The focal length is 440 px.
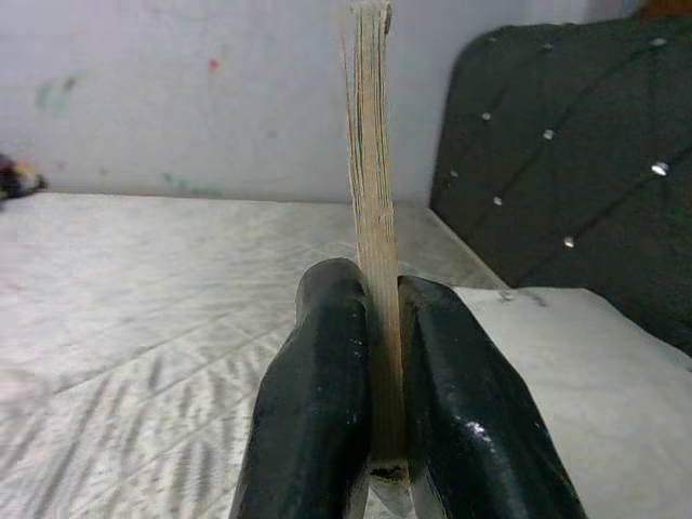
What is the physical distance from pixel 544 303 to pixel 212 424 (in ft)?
1.705

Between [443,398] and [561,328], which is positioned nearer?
[443,398]

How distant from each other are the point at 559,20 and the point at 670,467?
3.918 ft

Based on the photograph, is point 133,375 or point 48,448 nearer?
point 48,448

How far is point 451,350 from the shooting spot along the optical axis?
0.067 metres

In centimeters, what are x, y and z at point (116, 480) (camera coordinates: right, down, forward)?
(-27.2, 26.0, 51.8)

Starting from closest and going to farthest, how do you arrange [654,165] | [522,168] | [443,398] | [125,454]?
[443,398] < [125,454] < [654,165] < [522,168]

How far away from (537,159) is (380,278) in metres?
0.948

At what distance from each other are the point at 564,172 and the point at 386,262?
88.0 centimetres

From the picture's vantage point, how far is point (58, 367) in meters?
0.677

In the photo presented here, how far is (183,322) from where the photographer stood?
0.807 metres

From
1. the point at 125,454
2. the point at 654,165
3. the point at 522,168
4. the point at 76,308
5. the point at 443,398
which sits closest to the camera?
the point at 443,398

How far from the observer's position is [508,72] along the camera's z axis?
1.043 metres

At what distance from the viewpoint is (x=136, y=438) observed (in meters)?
0.572

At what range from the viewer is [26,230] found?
42.50 inches

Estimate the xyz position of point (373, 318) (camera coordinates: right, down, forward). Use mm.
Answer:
(5, 12, 88)

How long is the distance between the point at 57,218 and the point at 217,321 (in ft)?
2.161

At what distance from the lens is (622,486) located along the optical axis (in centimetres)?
41.4

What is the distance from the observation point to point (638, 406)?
1.565 ft

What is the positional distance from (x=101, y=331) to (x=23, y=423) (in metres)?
0.204

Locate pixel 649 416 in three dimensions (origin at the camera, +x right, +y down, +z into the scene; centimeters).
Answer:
(31.7, 16.6, 46.4)

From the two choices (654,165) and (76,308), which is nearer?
(654,165)

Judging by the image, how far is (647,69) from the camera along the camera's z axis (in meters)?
0.699
